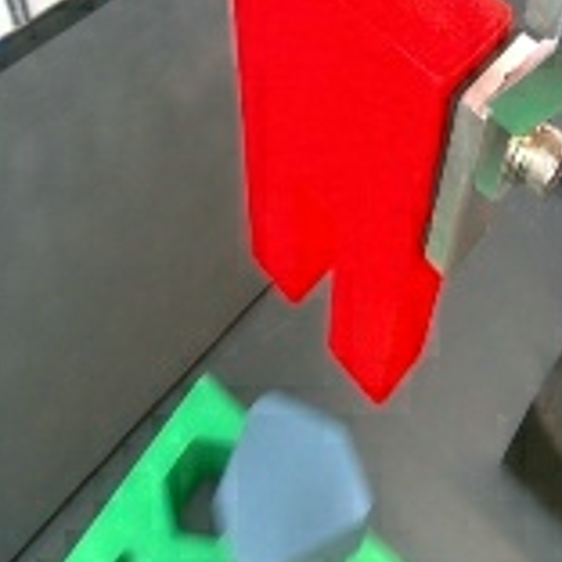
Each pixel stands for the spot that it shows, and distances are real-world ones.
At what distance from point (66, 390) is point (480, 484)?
0.987 feet

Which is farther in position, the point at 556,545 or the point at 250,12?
the point at 556,545

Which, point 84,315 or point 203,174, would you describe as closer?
point 84,315

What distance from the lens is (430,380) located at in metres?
0.447

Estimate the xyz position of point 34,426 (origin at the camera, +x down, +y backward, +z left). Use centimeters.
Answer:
(7.5, -39.8, 16.8)

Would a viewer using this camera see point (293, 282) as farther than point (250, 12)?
Yes

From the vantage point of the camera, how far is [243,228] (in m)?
0.469

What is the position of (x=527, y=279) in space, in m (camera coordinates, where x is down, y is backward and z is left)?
(-0.001, -0.485, -0.218)

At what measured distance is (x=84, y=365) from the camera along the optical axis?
1.355ft

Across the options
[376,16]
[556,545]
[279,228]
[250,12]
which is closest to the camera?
[376,16]

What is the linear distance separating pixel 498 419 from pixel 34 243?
352 mm

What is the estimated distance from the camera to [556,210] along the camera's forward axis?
0.517m

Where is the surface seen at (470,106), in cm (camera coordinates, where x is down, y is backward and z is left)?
(-2.5, -10.3, -3.5)

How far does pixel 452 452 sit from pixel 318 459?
194 millimetres

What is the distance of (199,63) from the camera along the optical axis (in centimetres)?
44.5

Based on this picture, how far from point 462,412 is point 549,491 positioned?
0.243 ft

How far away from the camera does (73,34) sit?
0.399 m

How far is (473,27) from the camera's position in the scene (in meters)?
0.110

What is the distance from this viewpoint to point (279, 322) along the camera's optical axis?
47.6 centimetres

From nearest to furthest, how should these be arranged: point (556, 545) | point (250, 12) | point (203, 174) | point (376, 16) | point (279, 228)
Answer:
1. point (376, 16)
2. point (250, 12)
3. point (279, 228)
4. point (556, 545)
5. point (203, 174)

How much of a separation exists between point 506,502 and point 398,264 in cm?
31.2

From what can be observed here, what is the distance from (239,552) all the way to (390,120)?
0.575ft

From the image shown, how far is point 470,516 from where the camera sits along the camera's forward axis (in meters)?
0.399
